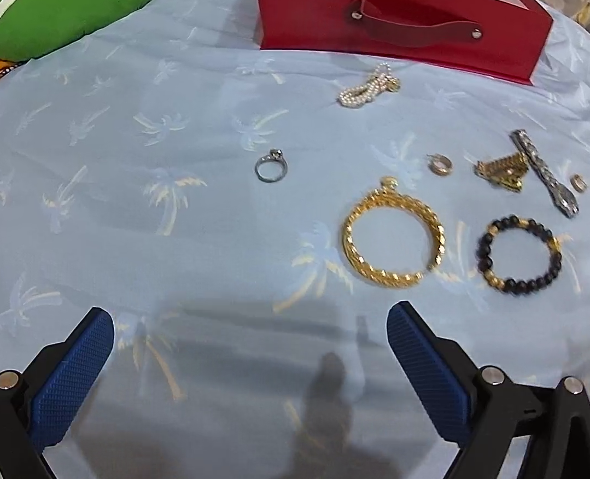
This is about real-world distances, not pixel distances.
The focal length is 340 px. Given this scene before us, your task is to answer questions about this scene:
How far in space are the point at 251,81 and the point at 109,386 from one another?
0.857ft

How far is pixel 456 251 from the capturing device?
7.13 inches

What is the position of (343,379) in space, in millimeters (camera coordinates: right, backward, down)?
(24, -144, 64)

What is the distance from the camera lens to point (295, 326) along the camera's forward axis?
0.158 m

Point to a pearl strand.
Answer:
(368,92)

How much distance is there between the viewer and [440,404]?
0.078 m

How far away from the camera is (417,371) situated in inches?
3.72

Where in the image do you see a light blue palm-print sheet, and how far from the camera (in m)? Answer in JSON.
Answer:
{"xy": [138, 237], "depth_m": 0.183}

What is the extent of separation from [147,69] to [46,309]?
10.34 inches

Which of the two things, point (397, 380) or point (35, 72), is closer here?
point (397, 380)

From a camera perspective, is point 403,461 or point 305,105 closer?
point 403,461

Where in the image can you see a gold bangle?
(393, 247)

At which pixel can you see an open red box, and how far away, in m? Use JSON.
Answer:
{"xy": [401, 12], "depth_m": 0.258}

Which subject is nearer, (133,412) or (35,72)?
(133,412)

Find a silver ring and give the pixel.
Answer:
(270, 168)

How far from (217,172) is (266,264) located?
76mm

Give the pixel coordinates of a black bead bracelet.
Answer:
(519,254)

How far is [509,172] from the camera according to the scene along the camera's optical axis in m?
0.201

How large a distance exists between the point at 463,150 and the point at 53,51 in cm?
57.0

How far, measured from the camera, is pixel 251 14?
36.6 centimetres

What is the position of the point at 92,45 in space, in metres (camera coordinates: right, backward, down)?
(-0.275, -0.349, -0.269)

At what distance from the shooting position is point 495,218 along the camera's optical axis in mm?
194

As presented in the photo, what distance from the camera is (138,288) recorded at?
16.5cm
